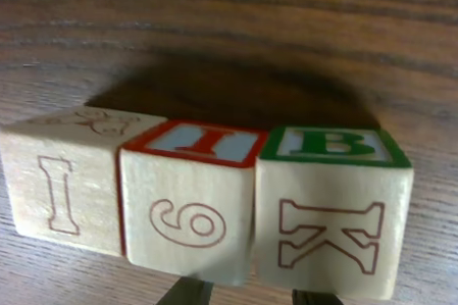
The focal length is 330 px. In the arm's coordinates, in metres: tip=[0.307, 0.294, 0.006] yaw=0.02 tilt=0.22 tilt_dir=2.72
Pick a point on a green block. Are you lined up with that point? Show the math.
Green block: at (339, 146)
Spot straight below the gripper: (258, 251)
Gap right in the image ≈ 0.022 m
Gap up in the image ≈ 0.043 m
Image right, in the arm's axes = (cos(yaw), sin(yaw)) = (cos(0.02), sin(0.02)) = (1.000, 0.020)
Image up, in the arm's axes = (-sin(yaw), cos(yaw)) = (-0.020, 1.000)
Move = gap right * image right + gap up * image up = 0.022 * (1.000, 0.020) + 0.043 * (-0.020, 1.000) = (0.021, 0.043) m
New position = tip + move = (0.307, 0.294) + (0.021, 0.043) = (0.328, 0.337) m
Length of the move = sqrt(0.021^2 + 0.043^2) = 0.048 m
Lined up (within 0.02 m)? 0.048 >= 0.02, so no
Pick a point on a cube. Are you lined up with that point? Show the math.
Cube: at (335, 171)
Spot straight below the gripper: (258, 251)
Gap right in the image ≈ 0.020 m
Gap up in the image ≈ 0.041 m
Image right, in the arm's axes = (cos(yaw), sin(yaw)) = (cos(0.02), sin(0.02)) = (1.000, 0.020)
Image up, in the arm's axes = (-sin(yaw), cos(yaw)) = (-0.020, 1.000)
Move = gap right * image right + gap up * image up = 0.020 * (1.000, 0.020) + 0.041 * (-0.020, 1.000) = (0.019, 0.041) m
New position = tip + move = (0.307, 0.294) + (0.019, 0.041) = (0.326, 0.335) m
Length of the move = sqrt(0.019^2 + 0.041^2) = 0.045 m
Lined up (within 0.02 m)? 0.045 >= 0.02, so no
